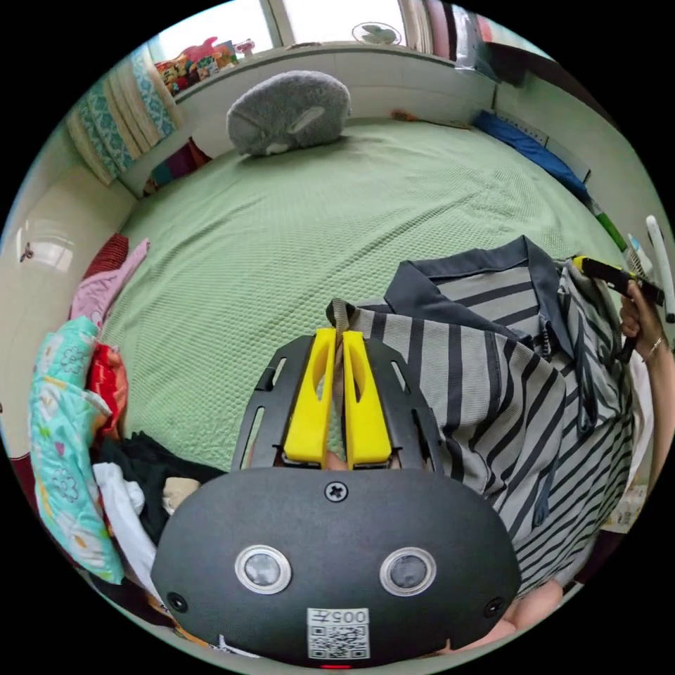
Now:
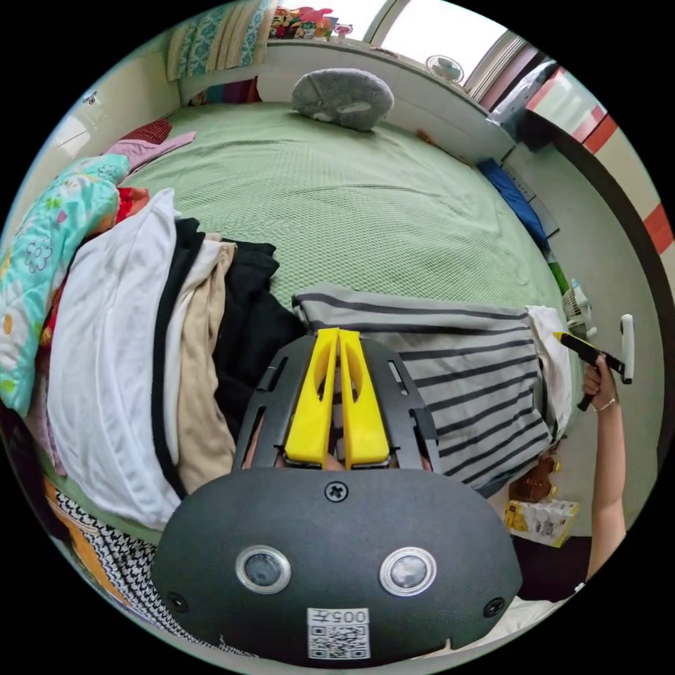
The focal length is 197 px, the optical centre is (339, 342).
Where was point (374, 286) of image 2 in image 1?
hidden
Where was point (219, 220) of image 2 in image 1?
[191, 419]
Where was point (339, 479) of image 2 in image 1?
on the gripper
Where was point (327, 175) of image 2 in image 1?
[302, 258]
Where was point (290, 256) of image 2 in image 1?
hidden
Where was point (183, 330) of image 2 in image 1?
out of view
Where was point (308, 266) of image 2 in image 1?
hidden
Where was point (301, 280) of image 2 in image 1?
hidden
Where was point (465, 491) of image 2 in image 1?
on the gripper
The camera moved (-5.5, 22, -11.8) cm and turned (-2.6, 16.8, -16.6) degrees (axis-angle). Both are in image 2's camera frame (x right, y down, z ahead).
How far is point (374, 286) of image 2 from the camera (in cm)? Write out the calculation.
In image 1: hidden, so can't triangulate
Estimated depth: about 27.9 cm
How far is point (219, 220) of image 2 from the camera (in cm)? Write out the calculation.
In image 1: (191, 419)
Lens distortion: too large to triangulate
Estimated depth: about 24.7 cm
